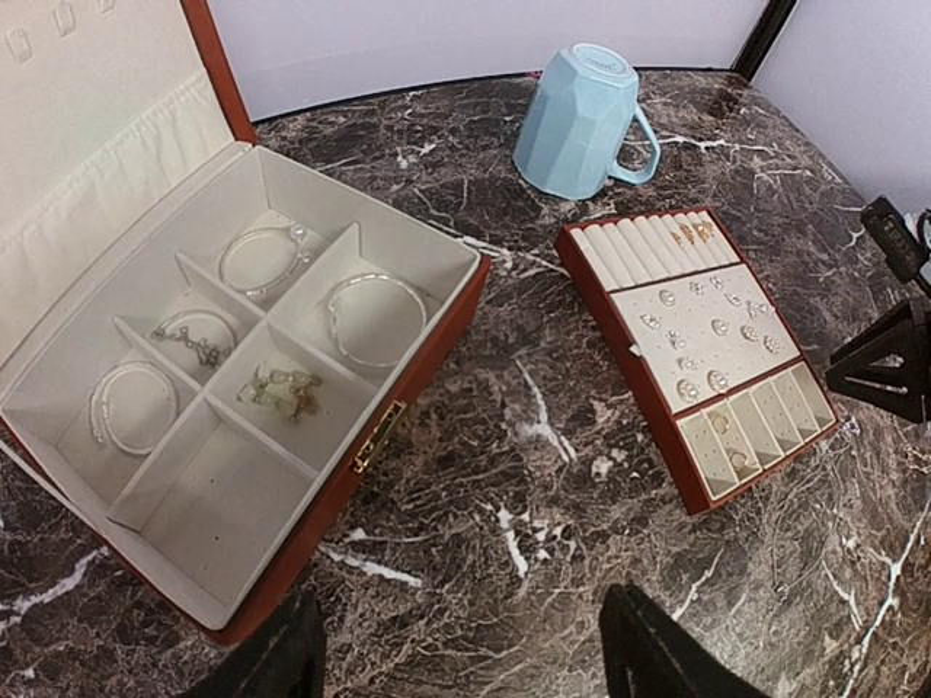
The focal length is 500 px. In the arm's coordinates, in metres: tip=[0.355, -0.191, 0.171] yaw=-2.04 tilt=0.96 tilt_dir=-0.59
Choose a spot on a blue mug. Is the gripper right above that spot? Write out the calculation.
Blue mug: pixel (584, 109)
Where the gripper would land: (411, 615)
Error right in the picture ≈ 0.103 m
Error up in the picture ≈ 0.304 m
Picture right, in the arm's axes = (cos(yaw), sin(yaw)) = (cos(-2.04), sin(-2.04)) = (-0.452, -0.892)
Picture up, in the arm's axes = (-sin(yaw), cos(yaw)) = (0.892, -0.452)
Move = error right × picture right + error up × picture up = 0.103 × (-0.452, -0.892) + 0.304 × (0.892, -0.452) = (0.225, -0.229) m
Goal = tip + move = (0.355, -0.191) + (0.225, -0.229) = (0.580, -0.420) m
Length of the move = √(0.225² + (-0.229)²) = 0.321 m
Lined up (within 0.02 m)? 0.321 ≥ 0.02, so no
